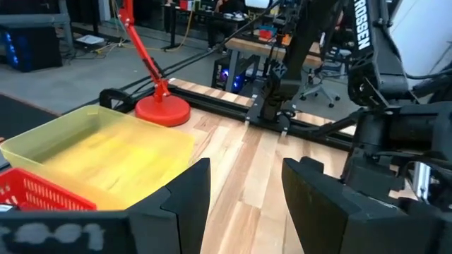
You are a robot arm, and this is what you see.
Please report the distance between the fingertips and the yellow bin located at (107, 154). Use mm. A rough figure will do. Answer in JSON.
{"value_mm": 434}
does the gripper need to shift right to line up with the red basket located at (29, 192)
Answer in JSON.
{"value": false}
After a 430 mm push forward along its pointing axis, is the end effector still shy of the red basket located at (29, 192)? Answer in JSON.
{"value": false}
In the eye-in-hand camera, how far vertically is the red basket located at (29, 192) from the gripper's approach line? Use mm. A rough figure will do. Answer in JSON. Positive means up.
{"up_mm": -143}
